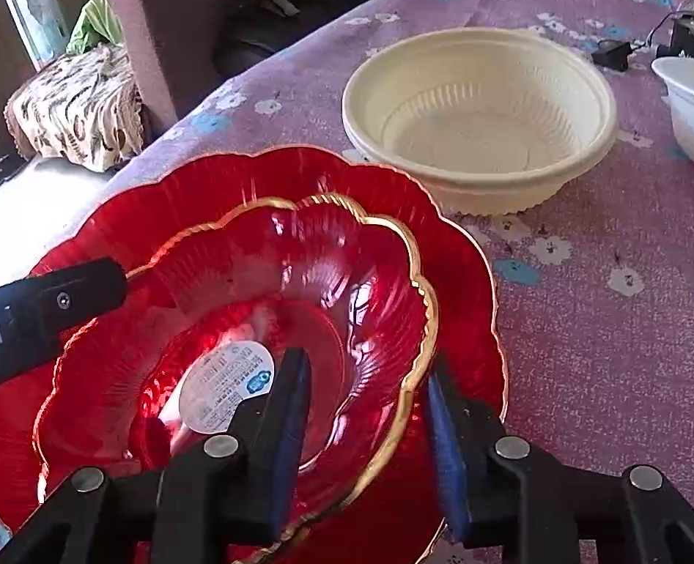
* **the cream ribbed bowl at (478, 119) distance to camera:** 26 cm.
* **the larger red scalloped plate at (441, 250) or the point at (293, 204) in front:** The larger red scalloped plate at (441, 250).
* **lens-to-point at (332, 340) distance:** 18 cm.
